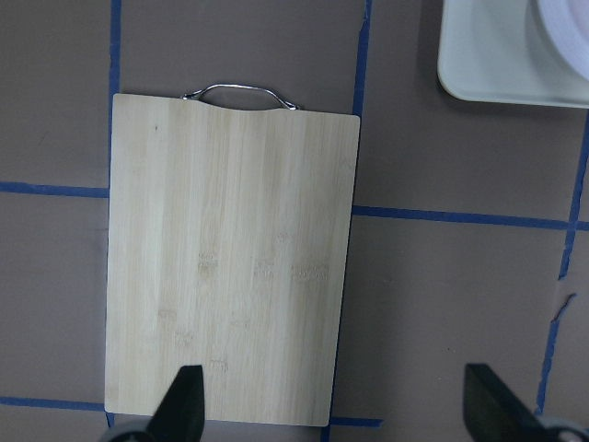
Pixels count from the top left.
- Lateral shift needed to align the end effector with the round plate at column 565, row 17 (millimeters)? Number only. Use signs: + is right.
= +249
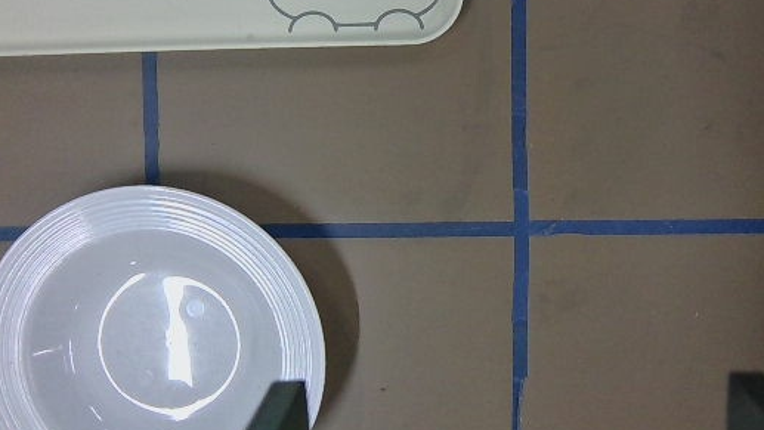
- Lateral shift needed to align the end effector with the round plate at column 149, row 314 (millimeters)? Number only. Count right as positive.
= -221
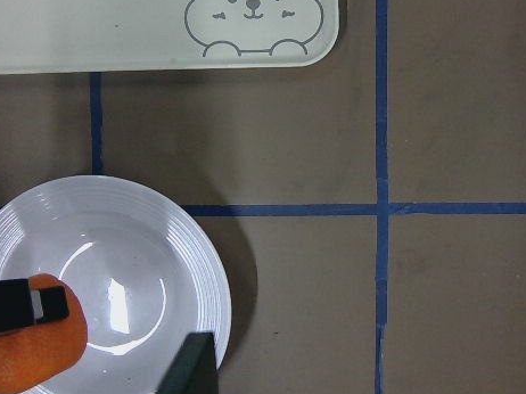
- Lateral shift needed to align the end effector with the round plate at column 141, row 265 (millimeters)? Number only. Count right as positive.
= -179
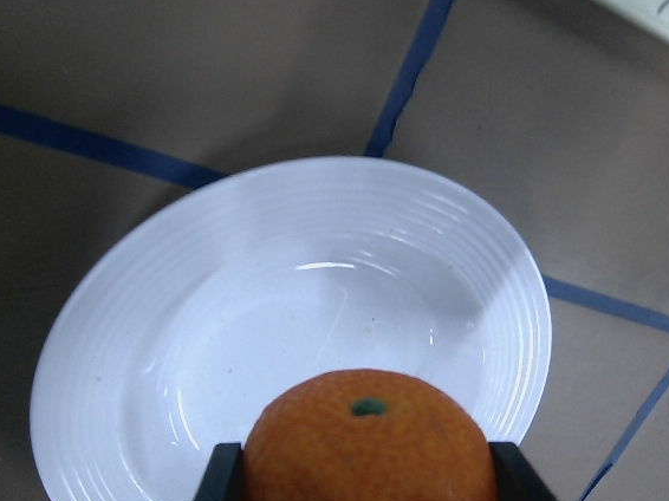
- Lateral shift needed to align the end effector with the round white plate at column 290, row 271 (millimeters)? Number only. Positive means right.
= -25
